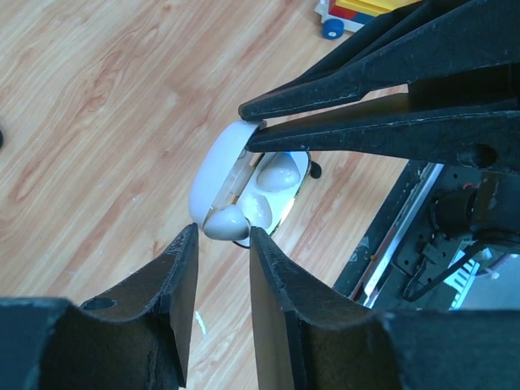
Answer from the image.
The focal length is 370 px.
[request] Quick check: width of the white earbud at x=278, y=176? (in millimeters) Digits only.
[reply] 18
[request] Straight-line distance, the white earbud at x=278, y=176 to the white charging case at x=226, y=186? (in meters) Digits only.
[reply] 0.023
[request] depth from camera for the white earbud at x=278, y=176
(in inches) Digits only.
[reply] 6.0
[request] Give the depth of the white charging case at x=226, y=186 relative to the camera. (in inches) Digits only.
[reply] 5.8
